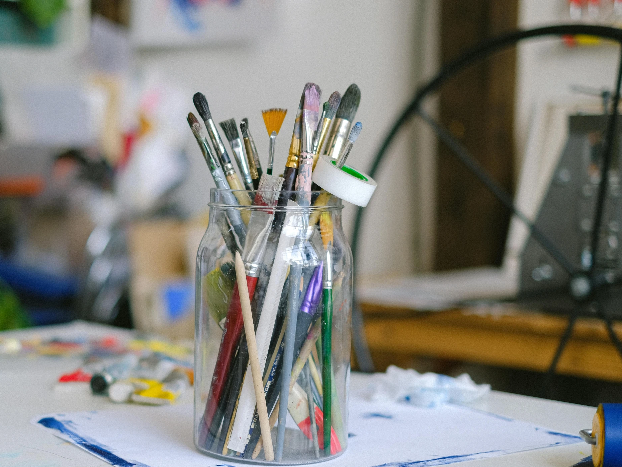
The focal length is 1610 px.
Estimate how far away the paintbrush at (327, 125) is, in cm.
125.9
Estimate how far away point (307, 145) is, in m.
1.239
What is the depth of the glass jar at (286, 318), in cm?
124.2
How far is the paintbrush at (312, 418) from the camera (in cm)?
124.5
